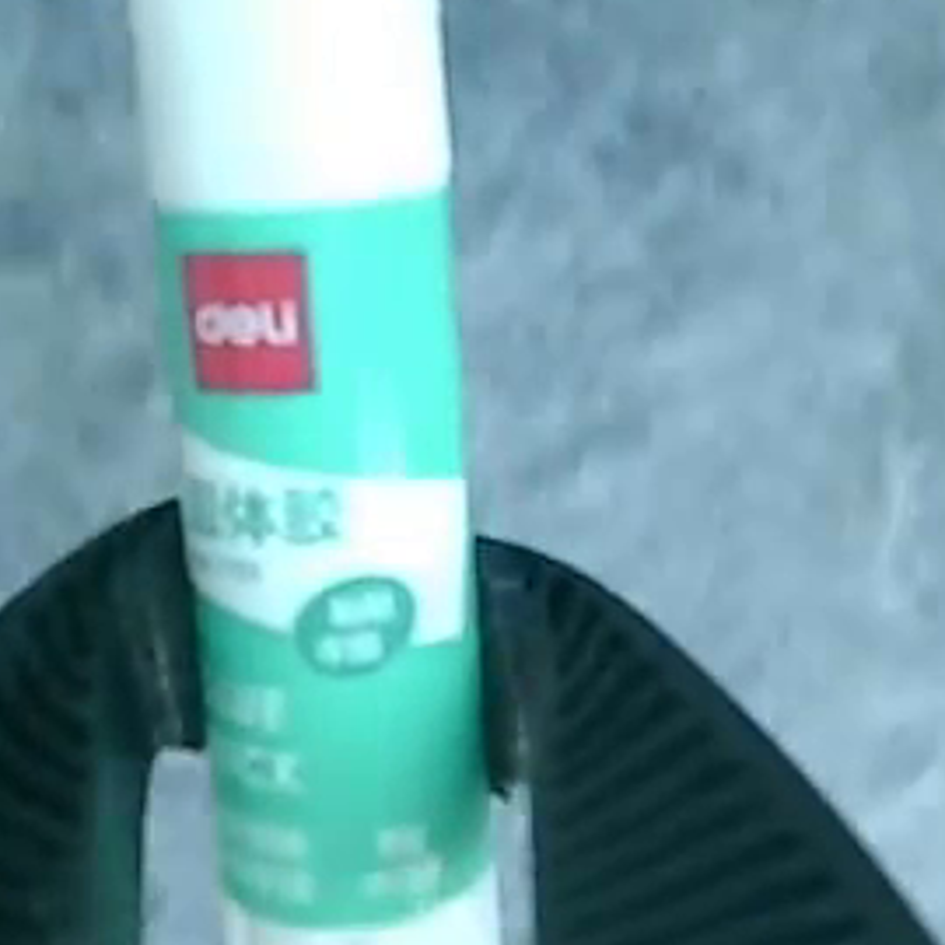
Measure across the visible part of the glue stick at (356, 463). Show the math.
True span ≈ 2.0 cm
Endpoints: (185, 478), (461, 455)
Span in pixels = √((461 − 185)² + (478 − 455)²) = 277 px
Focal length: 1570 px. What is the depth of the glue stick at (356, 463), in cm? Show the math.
Distance = focal length × true span ÷ span in pixels = 1570 × 2.0 ÷ 277 = 11.3 cm
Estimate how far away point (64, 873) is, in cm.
8.9
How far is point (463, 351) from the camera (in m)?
0.165
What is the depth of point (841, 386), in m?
0.166
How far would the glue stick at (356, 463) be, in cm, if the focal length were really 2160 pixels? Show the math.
Distance = focal length × true span ÷ span in pixels = 2160 × 2.0 ÷ 277 = 15.6 cm
